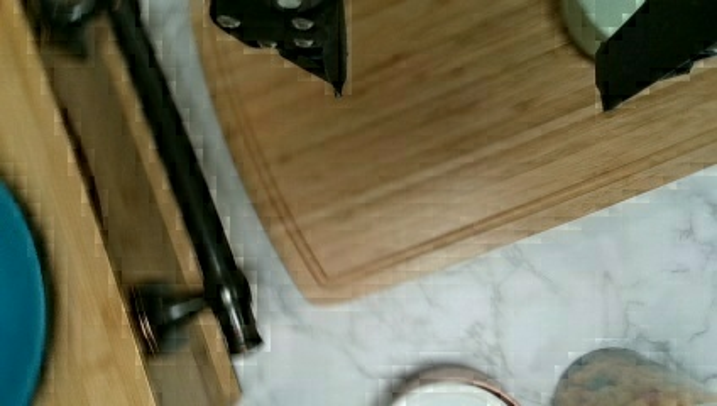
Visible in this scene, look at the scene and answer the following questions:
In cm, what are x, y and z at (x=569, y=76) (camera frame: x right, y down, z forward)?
(15.6, -9.3, 40.2)

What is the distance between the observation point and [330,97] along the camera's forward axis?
41.3 centimetres

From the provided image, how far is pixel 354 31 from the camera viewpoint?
415 mm

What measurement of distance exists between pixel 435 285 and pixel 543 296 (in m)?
0.084

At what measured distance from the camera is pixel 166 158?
1.133ft

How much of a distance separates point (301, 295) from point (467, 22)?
0.825 ft

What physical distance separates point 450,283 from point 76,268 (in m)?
0.259

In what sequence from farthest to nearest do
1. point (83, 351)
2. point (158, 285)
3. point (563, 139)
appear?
point (563, 139), point (158, 285), point (83, 351)

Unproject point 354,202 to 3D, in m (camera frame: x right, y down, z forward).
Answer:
(-0.009, 0.004, 0.406)

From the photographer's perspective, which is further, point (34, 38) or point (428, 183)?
point (428, 183)

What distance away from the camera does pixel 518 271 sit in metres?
0.409

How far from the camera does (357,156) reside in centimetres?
40.9

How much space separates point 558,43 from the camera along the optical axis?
40.3cm

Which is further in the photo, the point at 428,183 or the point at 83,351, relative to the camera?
the point at 428,183

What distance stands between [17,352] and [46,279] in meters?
0.041

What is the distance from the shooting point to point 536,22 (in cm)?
40.5

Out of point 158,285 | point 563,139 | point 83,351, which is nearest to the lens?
point 83,351

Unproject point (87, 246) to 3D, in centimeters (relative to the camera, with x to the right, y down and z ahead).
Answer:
(-16.0, 2.8, 30.0)

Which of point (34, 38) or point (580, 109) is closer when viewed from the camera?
point (34, 38)

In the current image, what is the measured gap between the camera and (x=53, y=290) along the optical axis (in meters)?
0.299

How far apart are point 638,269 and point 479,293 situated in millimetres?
122

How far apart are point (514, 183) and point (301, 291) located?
18.4cm

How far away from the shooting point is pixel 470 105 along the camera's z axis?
0.406 meters
